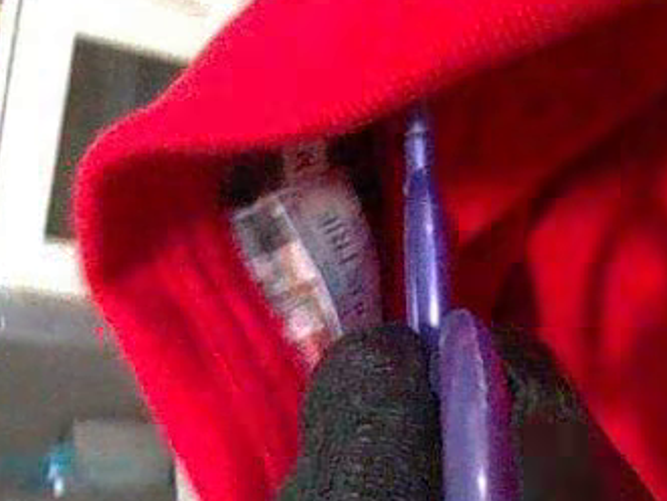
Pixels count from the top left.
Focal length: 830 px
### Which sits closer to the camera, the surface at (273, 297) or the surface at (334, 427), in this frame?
The surface at (334, 427).

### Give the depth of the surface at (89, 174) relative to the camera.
10.4 centimeters.

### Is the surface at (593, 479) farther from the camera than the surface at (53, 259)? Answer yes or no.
No.

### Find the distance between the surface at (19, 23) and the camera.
93.1 centimeters.

